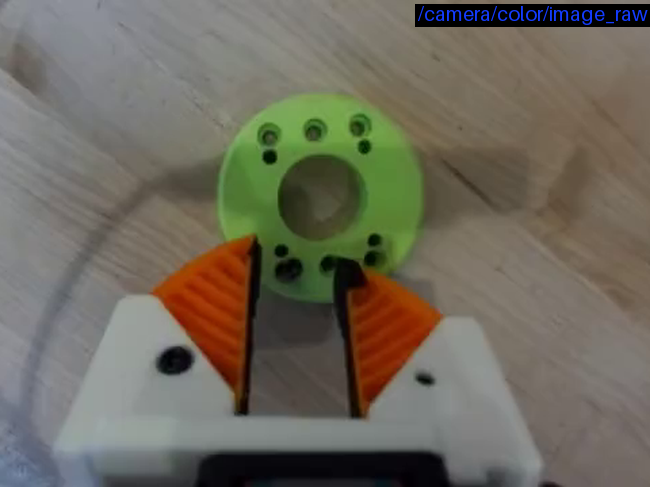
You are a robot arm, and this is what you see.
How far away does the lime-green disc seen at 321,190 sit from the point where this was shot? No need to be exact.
0.22 m
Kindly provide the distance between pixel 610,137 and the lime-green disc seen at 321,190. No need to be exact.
0.14 m
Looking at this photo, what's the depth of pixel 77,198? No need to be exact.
0.21 m
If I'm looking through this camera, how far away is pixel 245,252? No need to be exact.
0.18 m
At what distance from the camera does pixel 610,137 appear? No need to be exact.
0.24 m
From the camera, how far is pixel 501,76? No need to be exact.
0.23 m
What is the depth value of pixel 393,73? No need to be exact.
0.23 m
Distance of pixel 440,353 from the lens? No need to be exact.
0.14 m
